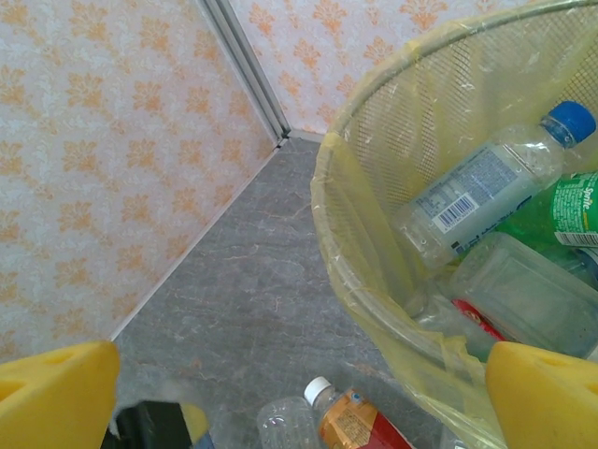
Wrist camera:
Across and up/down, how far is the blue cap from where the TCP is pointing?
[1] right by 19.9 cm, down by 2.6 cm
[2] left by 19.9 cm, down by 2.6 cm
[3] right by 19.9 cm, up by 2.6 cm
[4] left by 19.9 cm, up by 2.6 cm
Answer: 3
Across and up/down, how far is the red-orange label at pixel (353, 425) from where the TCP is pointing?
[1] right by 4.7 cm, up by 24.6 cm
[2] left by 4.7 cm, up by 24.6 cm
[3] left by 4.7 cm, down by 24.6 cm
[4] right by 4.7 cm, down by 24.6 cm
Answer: 4
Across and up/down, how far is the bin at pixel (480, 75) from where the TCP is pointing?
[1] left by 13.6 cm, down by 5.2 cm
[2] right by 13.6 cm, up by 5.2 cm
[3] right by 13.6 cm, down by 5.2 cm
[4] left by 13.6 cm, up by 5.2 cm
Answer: 2
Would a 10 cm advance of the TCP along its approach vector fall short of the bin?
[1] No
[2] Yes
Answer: 2
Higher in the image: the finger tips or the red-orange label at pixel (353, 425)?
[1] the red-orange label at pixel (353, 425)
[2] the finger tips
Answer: 2
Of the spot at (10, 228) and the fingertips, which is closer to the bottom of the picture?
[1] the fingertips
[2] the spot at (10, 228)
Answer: 1
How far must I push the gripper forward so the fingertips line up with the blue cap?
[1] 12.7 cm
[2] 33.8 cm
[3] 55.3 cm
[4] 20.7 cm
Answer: 4
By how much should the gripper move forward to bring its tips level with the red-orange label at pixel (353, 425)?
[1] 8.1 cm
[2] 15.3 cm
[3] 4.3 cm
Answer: 2
